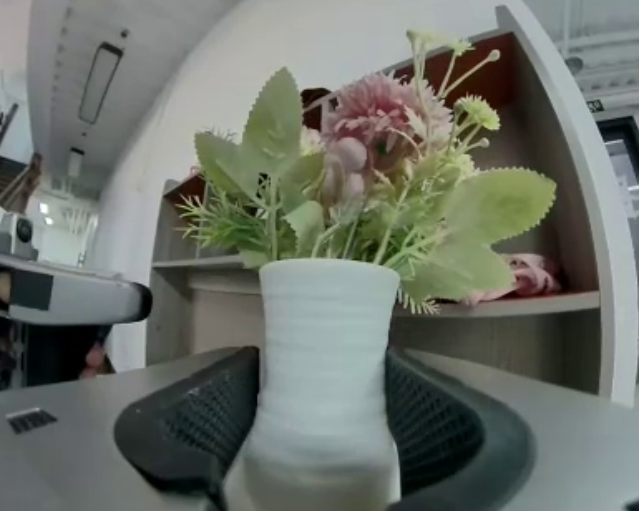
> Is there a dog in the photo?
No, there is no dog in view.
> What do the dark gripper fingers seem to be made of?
Black plastic or rubber
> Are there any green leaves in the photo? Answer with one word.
Yes
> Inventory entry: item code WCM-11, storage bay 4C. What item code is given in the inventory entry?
WCM-11
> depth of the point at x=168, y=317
67.1 centimeters
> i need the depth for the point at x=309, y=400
8.7 centimeters
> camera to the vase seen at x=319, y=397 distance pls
8.7 centimeters
